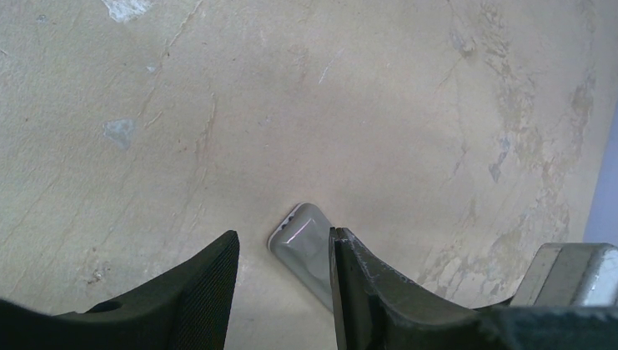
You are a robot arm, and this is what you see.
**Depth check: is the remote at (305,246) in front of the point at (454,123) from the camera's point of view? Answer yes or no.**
yes

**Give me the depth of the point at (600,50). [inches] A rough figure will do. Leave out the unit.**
23

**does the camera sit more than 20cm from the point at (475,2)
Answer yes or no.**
yes

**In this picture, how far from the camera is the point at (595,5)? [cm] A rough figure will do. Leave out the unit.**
55

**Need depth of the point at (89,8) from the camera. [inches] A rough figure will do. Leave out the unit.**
8

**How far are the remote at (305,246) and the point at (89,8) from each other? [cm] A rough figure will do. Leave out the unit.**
20

